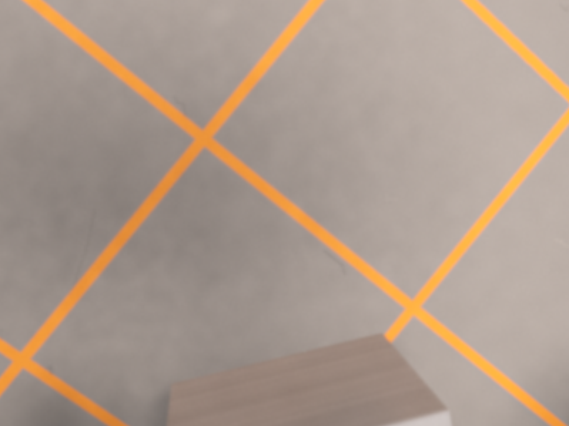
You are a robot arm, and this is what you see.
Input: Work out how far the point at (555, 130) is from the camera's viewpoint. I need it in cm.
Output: 14.1cm
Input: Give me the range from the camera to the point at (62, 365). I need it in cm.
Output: 13.7cm
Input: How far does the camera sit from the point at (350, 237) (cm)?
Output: 13.9cm
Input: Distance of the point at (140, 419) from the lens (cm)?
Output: 13.9cm
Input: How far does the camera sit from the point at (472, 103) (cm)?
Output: 13.9cm
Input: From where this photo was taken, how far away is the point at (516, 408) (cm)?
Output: 14.7cm
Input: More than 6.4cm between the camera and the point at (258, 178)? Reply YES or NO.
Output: YES
